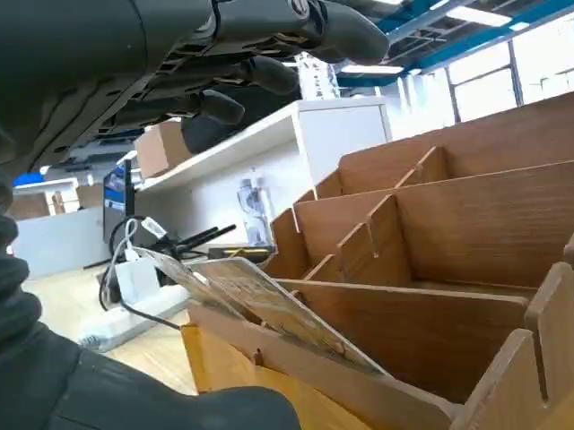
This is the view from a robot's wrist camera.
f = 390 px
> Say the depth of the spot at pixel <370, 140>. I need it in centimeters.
The camera is 64.4 cm from the spot at pixel <370, 140>.
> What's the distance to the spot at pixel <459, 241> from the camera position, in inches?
The camera is 7.2 in from the spot at pixel <459, 241>.
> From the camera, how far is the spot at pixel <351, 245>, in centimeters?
Approximately 19.2 cm.
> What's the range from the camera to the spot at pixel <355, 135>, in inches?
Around 24.7 in.
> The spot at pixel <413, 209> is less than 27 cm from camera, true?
Yes
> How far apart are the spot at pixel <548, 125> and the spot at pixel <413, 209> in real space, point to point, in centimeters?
Close to 7.4 cm.
